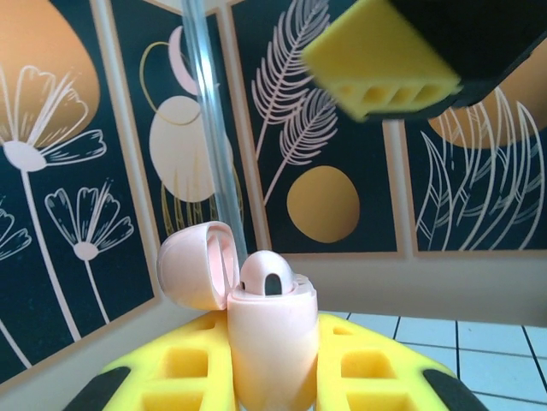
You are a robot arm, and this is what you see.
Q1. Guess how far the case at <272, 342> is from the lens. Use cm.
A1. 6.6 centimetres.

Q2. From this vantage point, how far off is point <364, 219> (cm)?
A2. 74.8 centimetres.

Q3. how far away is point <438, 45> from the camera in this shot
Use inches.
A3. 5.4 inches.

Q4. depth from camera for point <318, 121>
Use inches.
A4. 29.6 inches.

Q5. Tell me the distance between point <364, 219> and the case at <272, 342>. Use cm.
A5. 71.2 centimetres.

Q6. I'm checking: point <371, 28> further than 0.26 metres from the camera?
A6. No.

